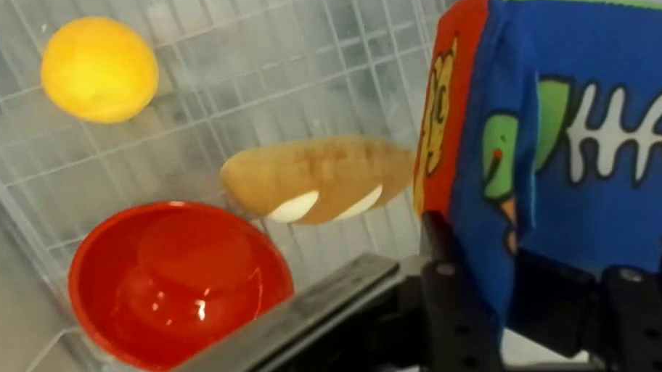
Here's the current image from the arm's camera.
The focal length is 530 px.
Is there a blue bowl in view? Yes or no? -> No.
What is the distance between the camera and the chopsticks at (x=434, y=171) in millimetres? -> No chopsticks in this image.
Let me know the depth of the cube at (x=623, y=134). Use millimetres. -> 131 millimetres.
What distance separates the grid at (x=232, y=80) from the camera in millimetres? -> 387 millimetres.
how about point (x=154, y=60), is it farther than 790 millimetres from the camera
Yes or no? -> No.
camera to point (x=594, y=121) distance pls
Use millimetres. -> 131 millimetres.
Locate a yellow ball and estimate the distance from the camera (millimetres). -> (x=99, y=69), 320 millimetres
